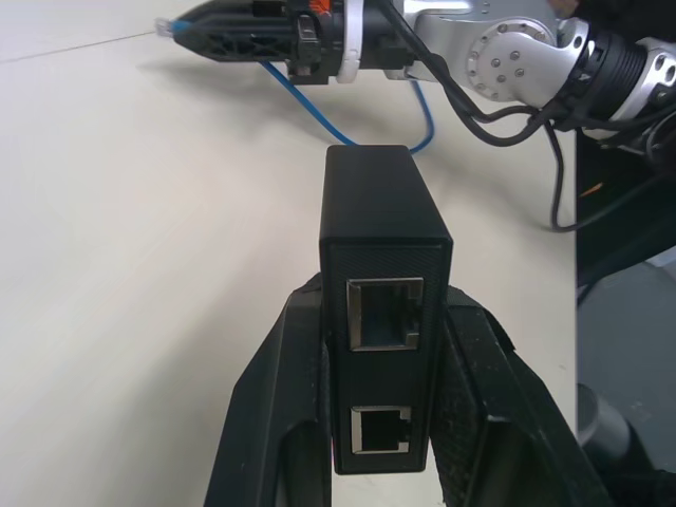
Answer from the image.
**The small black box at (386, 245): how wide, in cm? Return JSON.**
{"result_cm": 2.0}

